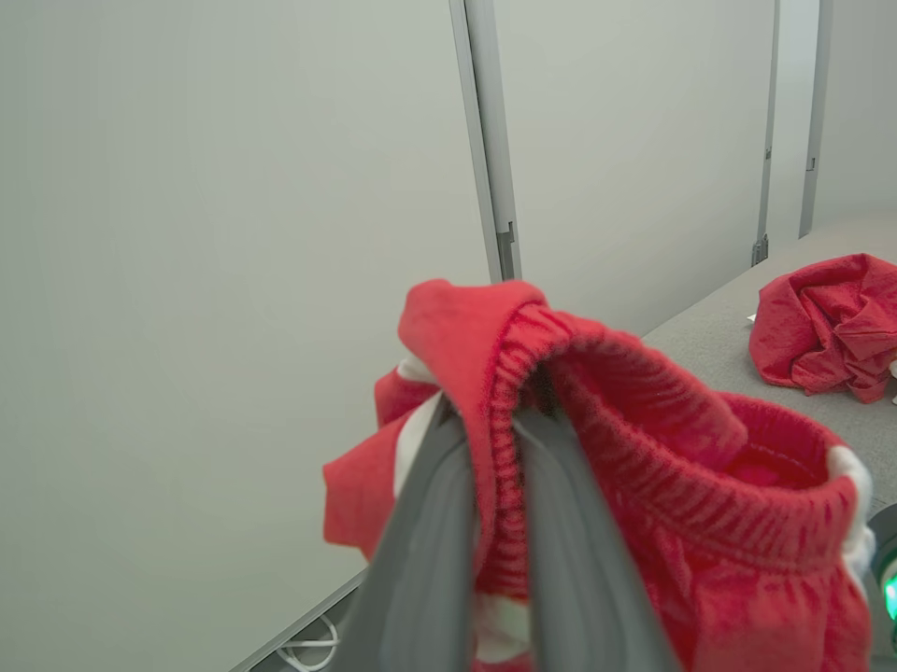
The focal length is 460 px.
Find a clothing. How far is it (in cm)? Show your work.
Position in the image: (861, 323)
Edges: (860, 399), (884, 261)
Size in the image = sqrt((884 - 860)**2 + (399 - 261)**2) = 140 px
True size ~ 13.0 cm
Distance from the camera = focal length * true size / size in the image = 460 * 13.0 / 140 = 42.7 cm
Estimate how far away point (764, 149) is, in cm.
136.5
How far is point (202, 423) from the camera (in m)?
0.49
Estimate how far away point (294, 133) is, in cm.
49.6
